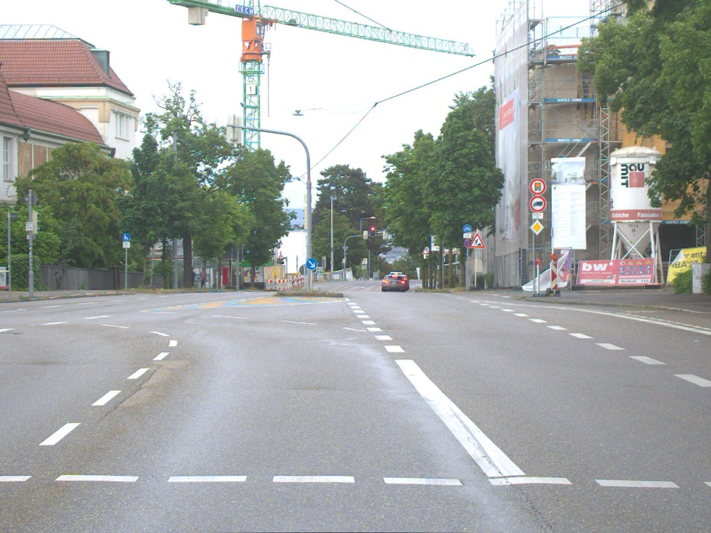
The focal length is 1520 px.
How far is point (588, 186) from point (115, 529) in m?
65.3

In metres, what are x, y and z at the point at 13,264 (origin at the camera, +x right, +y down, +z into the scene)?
(-13.79, -0.09, 61.16)

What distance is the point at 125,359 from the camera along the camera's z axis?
2014cm

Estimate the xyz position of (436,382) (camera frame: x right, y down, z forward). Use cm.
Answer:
(92, 131, 1736)

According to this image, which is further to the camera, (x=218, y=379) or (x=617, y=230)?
(x=617, y=230)

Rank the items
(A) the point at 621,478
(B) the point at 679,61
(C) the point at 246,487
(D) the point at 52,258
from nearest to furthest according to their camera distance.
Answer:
(C) the point at 246,487 → (A) the point at 621,478 → (B) the point at 679,61 → (D) the point at 52,258

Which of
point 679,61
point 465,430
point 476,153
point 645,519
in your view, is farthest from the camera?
point 476,153

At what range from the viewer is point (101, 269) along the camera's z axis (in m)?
79.7

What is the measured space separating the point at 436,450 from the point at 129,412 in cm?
362

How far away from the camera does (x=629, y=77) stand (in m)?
52.5

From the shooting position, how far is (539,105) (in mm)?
76155

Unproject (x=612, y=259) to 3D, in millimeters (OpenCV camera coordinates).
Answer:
(11974, -346, 71235)

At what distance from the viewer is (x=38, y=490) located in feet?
30.9

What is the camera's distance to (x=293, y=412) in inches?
550

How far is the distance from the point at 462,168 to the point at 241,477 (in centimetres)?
6611

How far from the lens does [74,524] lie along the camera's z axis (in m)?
8.27

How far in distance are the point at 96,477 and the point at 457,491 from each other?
7.94 feet

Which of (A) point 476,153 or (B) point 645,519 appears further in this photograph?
(A) point 476,153

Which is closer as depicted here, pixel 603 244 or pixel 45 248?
pixel 45 248

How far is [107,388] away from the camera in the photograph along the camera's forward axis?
53.6 feet

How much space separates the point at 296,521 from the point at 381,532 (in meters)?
0.50

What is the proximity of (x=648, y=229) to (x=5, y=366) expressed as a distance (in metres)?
54.7

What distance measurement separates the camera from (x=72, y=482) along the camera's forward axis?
977 centimetres
